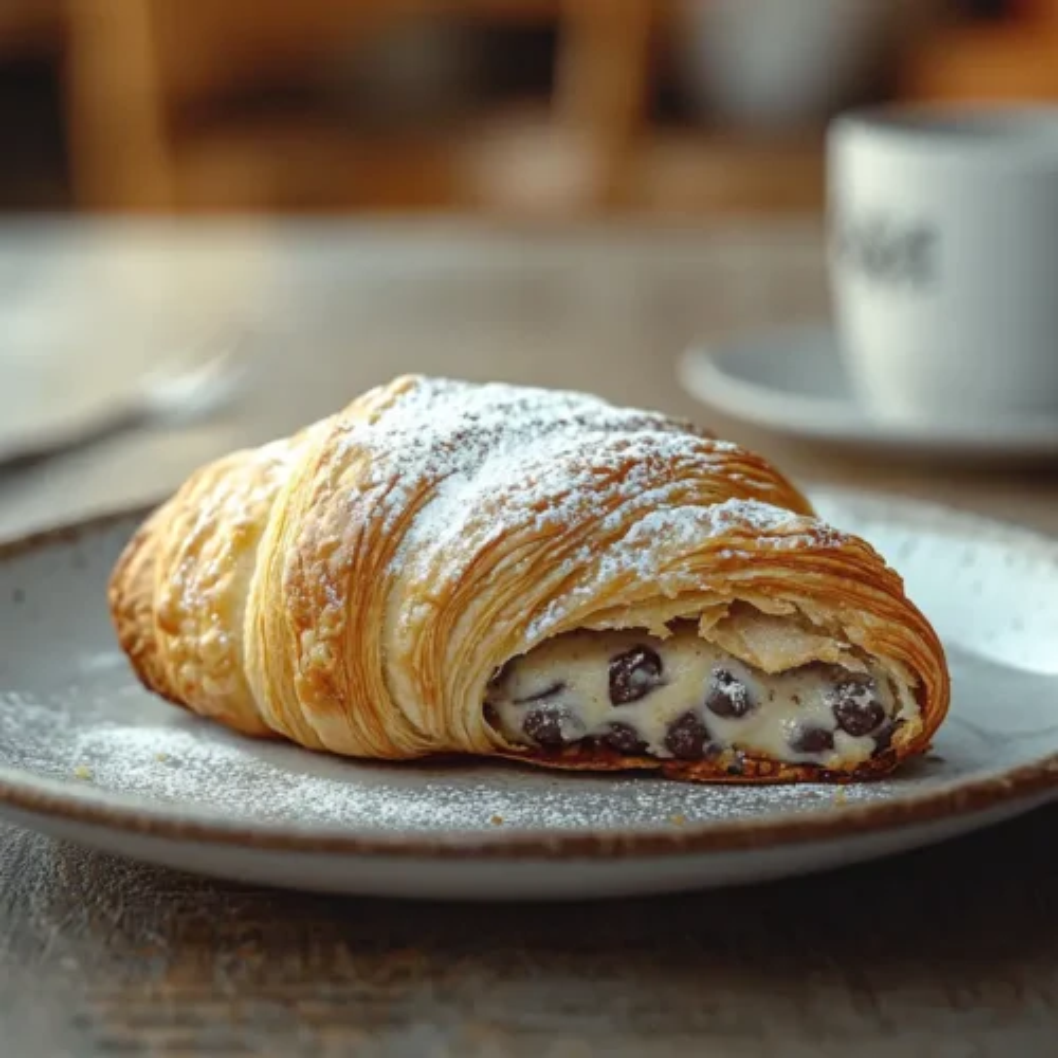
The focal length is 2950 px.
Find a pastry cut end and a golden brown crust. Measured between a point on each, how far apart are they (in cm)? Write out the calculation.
Pastry cut end: at (709, 701), depth ≈ 46.3 cm
Golden brown crust: at (479, 568), depth ≈ 46.3 cm
Gap across the image ≈ 4.2 cm
Depth gap = 46.3 - 46.3 = 0.0 cm
Straight-line distance = √(gap across the image² + depth gap²) = √(4.2² + 0.0²) = 4.2 cm
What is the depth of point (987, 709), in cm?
47.9
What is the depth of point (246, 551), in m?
0.495
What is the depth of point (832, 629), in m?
0.463
